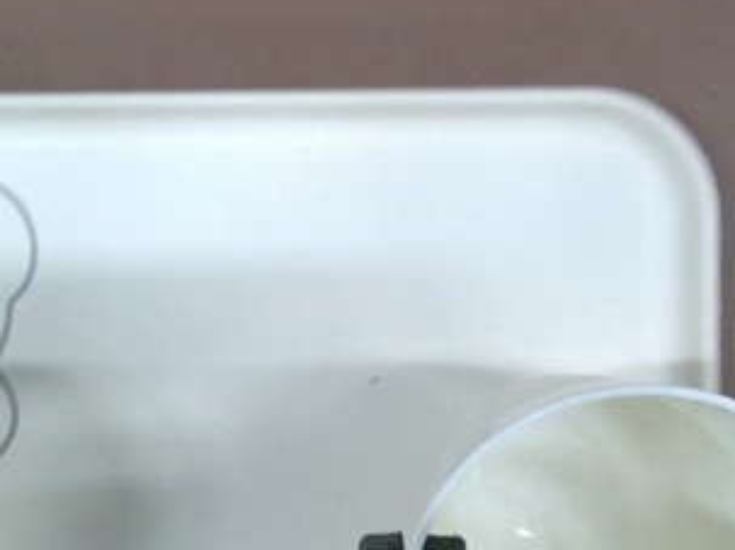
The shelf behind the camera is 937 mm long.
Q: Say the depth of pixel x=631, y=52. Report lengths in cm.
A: 24.6cm
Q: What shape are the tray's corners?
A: The visible corner of the tray is rounded.
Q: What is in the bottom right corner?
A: It is a round, white, open container, like a cup or bowl.
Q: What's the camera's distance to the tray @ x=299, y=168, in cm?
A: 25.9cm
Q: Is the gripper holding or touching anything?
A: The dark gripper tips are at the rim of the white container, but it isn't clear whether they are gripping it.
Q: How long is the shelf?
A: 937 mm
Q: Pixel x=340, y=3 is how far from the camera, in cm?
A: 25.9cm
